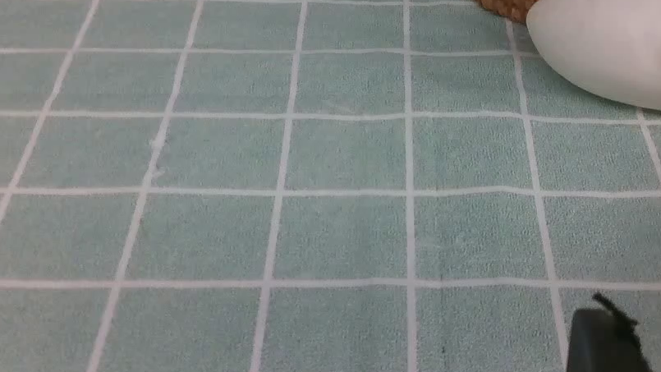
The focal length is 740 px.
sensor-to-point (39, 119) distance (inches): 12.2
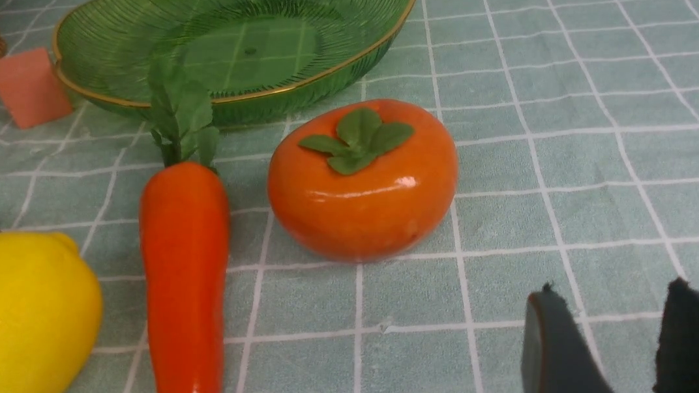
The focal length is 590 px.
sensor-to-point (691, 223) distance (inches): 10.7
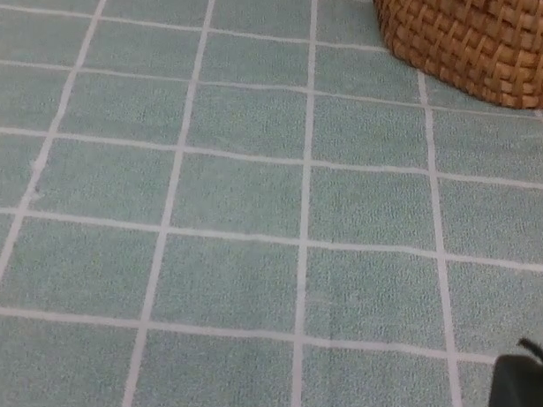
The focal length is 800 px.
sensor-to-point (152, 79) distance (inches): 13.1
